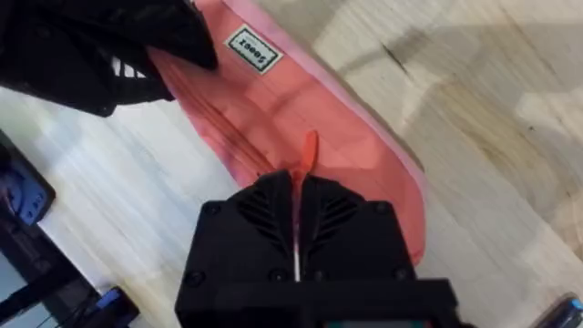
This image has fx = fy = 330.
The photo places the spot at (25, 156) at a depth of 15.9 inches.
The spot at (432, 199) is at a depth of 10.1 inches.
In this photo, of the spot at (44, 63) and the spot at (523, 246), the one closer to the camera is the spot at (44, 63).
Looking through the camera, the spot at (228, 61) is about 8.7 inches away.
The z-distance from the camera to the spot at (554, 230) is 9.2 inches.
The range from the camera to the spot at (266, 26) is 9.1 inches.
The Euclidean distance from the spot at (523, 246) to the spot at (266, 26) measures 9.6 inches.
